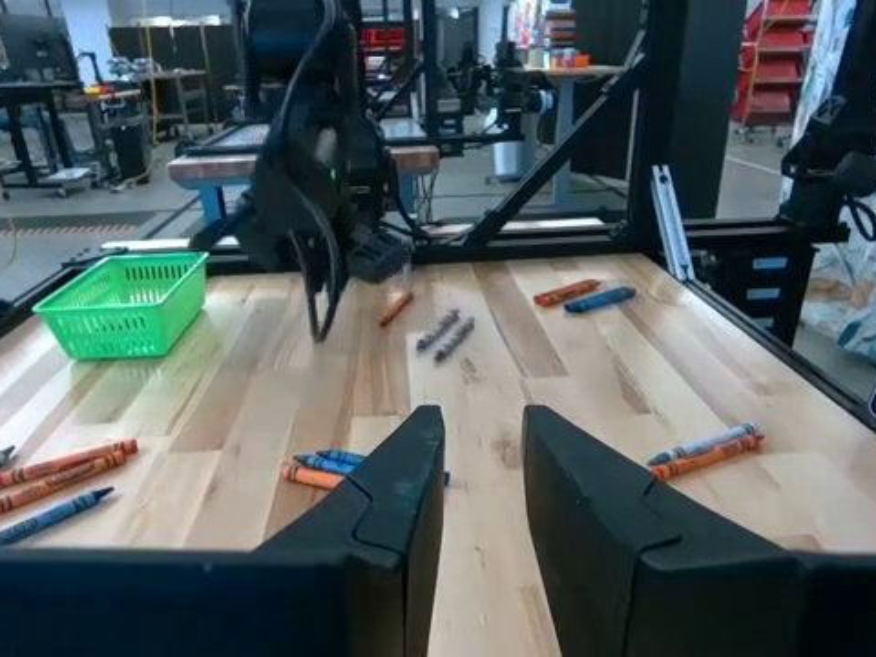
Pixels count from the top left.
If the arm reached for the image centre instead of the orange paper-wrapped wax crayon seen at column 741, row 446, which way would it need to shift to reach the orange paper-wrapped wax crayon seen at column 741, row 446, left or right? Answer in JSON.
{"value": "right"}
If the gripper visits the orange paper-wrapped wax crayon seen at column 741, row 446 and then comes home, is the homeward part of the trip rightward as seen from the wrist camera? Answer in JSON.
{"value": "no"}
